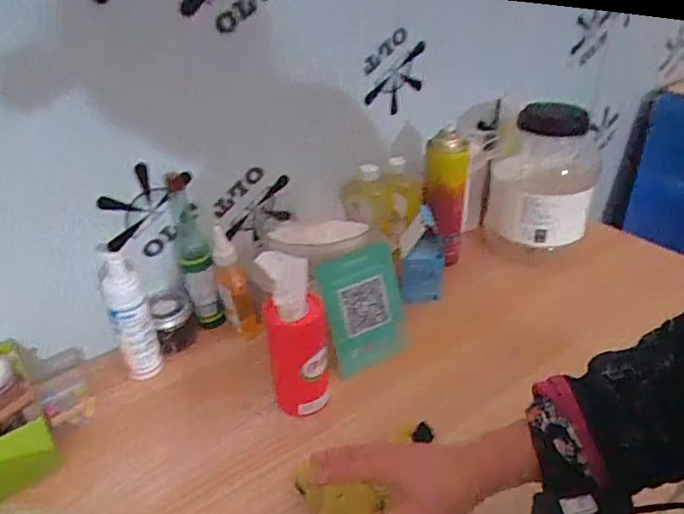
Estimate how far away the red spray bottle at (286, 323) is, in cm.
65.4
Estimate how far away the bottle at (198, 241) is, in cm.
78.7
